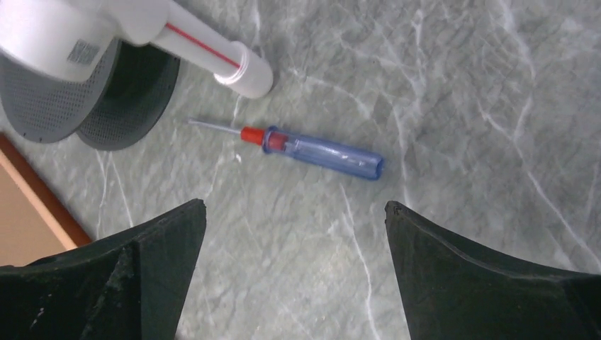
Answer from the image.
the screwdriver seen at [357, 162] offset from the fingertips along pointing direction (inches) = 2.5
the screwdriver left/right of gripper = right
